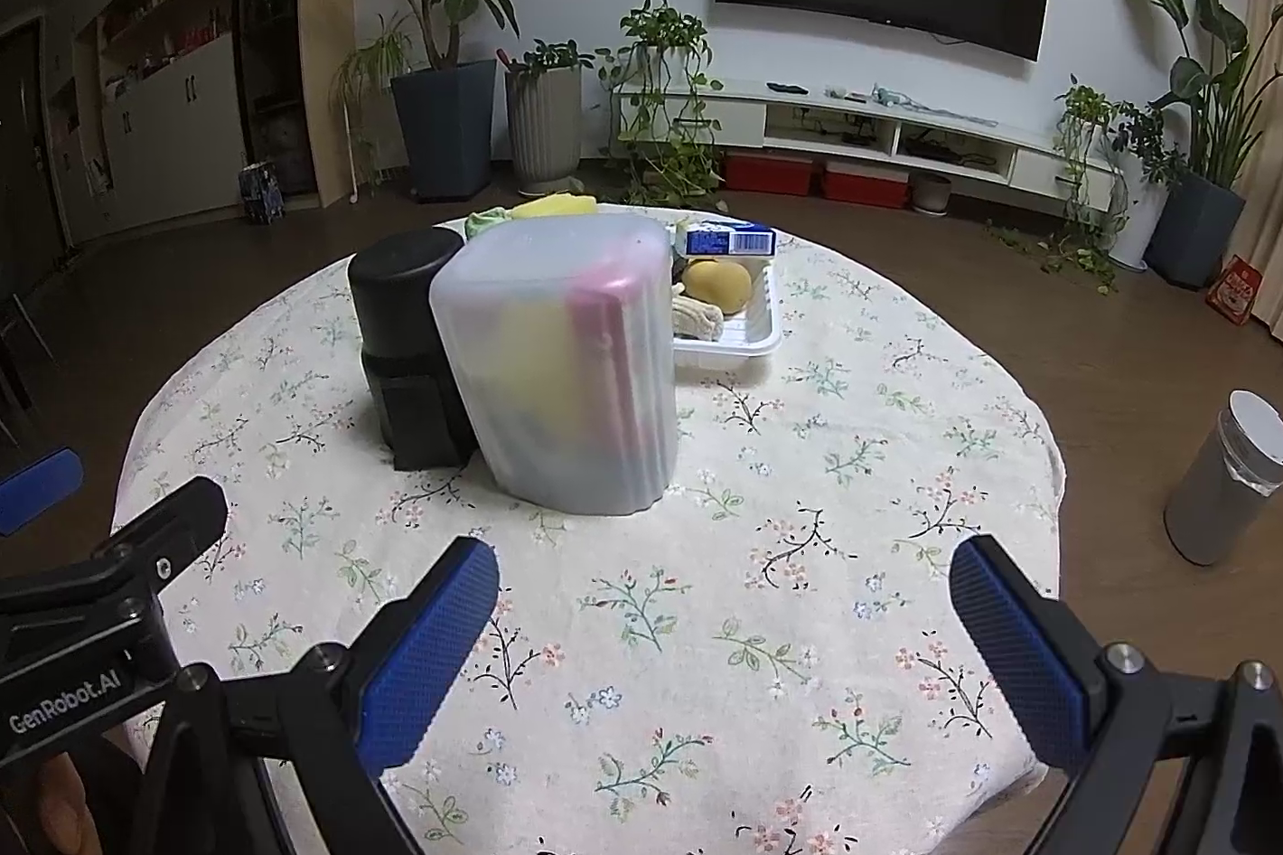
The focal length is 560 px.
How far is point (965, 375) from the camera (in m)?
0.389
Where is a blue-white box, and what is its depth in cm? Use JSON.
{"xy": [730, 243], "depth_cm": 42.3}
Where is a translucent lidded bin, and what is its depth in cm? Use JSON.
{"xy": [563, 361], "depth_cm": 22.3}
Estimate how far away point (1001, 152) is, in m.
1.839
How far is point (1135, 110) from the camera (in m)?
1.657
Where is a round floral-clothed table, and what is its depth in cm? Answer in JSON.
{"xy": [811, 624], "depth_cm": 22.9}
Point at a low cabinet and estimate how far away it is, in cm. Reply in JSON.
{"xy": [902, 135], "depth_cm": 187.7}
